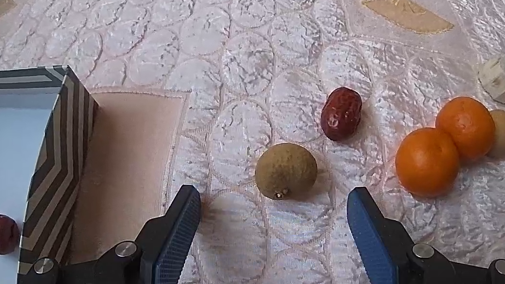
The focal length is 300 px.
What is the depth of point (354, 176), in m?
0.134
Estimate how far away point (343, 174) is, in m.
0.134
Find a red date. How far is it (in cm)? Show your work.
Pixel: (342, 112)
Opposite edges: (331, 140), (351, 89)
Span in pixels = sqrt((351 - 331)**2 + (140 - 89)**2) = 55 px
Real span ~ 2.6 cm
Distance = focal length * real span / span in pixels = 300 * 2.6 / 55 = 14.2 cm
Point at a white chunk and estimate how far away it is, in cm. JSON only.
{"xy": [497, 75], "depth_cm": 15.3}
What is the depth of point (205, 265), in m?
0.111
